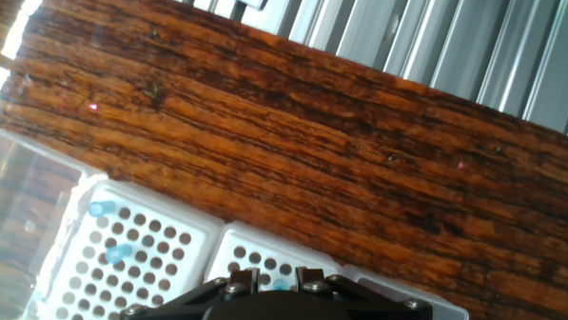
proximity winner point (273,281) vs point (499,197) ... Point (273,281)
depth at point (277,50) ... 341 millimetres
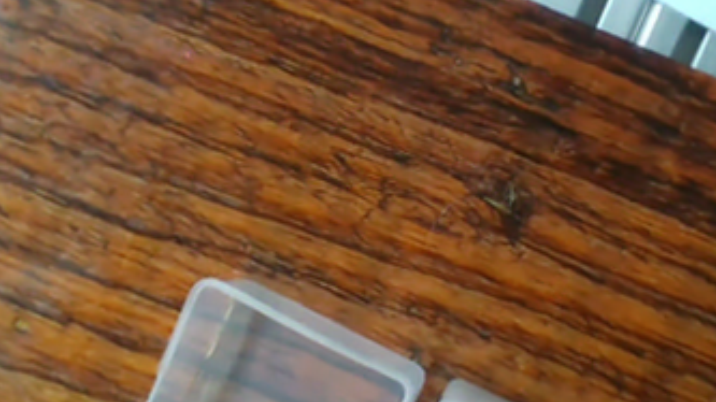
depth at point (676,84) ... 362 millimetres
